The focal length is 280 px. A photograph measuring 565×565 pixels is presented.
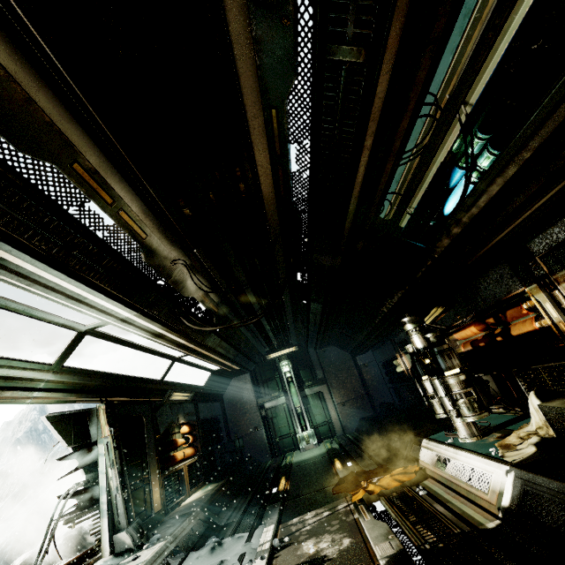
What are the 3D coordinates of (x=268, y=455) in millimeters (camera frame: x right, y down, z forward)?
(-636, 8023, 13133)

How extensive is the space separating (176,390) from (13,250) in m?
7.23

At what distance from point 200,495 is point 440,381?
7299mm

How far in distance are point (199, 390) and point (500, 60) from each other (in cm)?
1165

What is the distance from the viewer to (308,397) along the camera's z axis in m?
14.0

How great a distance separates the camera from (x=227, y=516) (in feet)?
22.8

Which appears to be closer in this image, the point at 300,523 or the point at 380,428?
the point at 300,523

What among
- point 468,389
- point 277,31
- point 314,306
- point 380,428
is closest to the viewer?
point 277,31

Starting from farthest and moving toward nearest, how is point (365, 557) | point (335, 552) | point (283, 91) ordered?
point (335, 552) > point (365, 557) > point (283, 91)

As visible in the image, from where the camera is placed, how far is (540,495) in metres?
3.05

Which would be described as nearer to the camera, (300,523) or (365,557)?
(365,557)

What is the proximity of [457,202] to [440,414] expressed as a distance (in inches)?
167

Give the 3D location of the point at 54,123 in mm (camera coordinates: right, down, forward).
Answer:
(-1999, -1396, 2475)

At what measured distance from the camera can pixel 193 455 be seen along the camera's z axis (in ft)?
31.4

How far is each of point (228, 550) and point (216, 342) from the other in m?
4.68

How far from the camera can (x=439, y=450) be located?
17.6 feet

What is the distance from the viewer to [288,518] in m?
5.58

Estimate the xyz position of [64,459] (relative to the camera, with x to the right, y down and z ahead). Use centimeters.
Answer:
(-423, 343, 547)

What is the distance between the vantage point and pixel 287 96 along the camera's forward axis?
106 inches

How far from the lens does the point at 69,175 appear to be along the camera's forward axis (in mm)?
2787

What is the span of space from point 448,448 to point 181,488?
24.2 ft

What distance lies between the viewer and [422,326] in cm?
585
